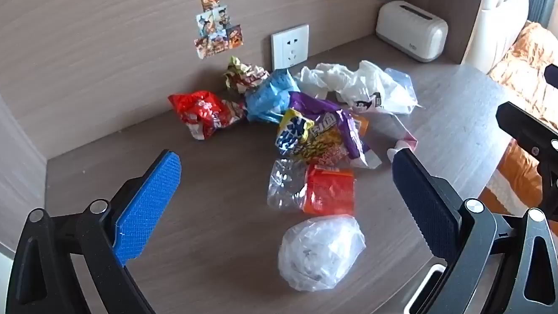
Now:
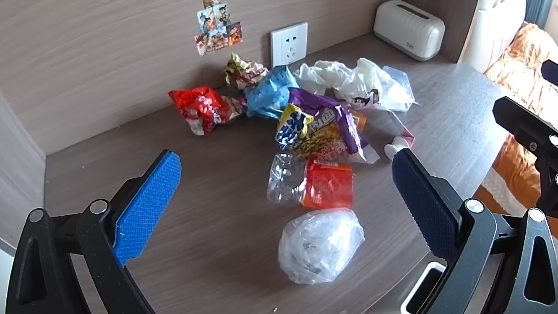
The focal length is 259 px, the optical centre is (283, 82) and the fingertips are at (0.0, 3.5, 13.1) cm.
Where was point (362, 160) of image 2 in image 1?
[363, 165]
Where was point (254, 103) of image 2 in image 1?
[254, 108]
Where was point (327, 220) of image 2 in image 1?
[328, 227]
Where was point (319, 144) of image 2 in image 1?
[320, 149]
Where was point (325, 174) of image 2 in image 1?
[326, 179]
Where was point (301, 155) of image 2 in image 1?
[301, 160]
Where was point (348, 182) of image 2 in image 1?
[350, 188]
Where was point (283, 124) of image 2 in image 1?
[283, 129]
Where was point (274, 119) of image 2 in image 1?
[275, 124]
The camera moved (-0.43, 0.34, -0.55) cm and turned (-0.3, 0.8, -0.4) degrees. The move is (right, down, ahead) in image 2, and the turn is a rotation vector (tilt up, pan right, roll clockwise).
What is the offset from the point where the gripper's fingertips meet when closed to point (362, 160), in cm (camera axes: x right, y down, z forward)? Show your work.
Same point in image 1: (363, 165)
Lens distortion: small
Corrected for the turn = (363, 165) rotated by (0.3, -0.8, 0.4) degrees = (358, 164)
Parallax in x = 358 − 362 = -4 px, too small to triangulate
Depth ≈ 30.0 cm
Right of the camera ≈ 9.8 cm
Down from the camera ≈ 9.6 cm
From the fingertips = (right, down, depth) − fingertips = (9.8, 9.6, 30.0) − (0.0, 3.5, 13.1) = (9.8, 6.1, 16.9) cm
Would the fingertips close on that exact spot? no
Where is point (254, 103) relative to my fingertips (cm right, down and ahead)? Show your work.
Same point in image 1: (254, 108)
Lens distortion: small
Corrected for the turn = (254, 108) rotated by (0.3, -0.8, 0.4) degrees = (250, 106)
Parallax in x = 250 − 254 = -4 px, too small to triangulate
Depth ≈ 36.9 cm
Right of the camera = (x − centre x) × depth ÷ focal length = (254 − 283) × 36.9 ÷ 259 = -4.1 cm
Down from the camera = (y − centre y) × depth ÷ focal length = (103 − 82) × 36.9 ÷ 259 = 3.0 cm
From the fingertips = (right, down, depth) − fingertips = (-4.1, 3.0, 36.9) − (0.0, 3.5, 13.1) = (-4.1, -0.5, 23.8) cm
Would the fingertips close on that exact spot? no
